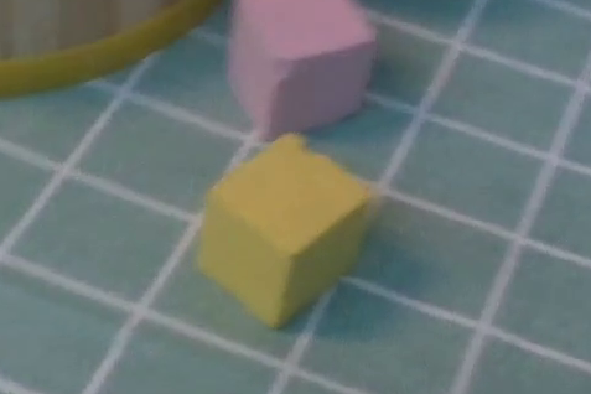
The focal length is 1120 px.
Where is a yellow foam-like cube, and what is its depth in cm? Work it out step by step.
Pixel: (290, 203)
Edge pixels: (228, 291), (336, 163)
Apparent size = √((336 − 228)² + (291 − 163)²) = 167 px
Actual size ≈ 4.9 cm
Depth = focal length × actual size / apparent size = 1120 × 4.9 / 167 = 32.9 cm
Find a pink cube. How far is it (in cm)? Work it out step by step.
Pixel: (300, 48)
Edge pixels: (228, 71), (375, 38)
Apparent size = √((375 − 228)² + (71 − 38)²) = 151 px
Actual size ≈ 5.2 cm
Depth = focal length × actual size / apparent size = 1120 × 5.2 / 151 = 38.6 cm
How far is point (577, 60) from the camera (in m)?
0.415
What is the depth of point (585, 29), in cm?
42.6
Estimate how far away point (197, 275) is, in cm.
34.5
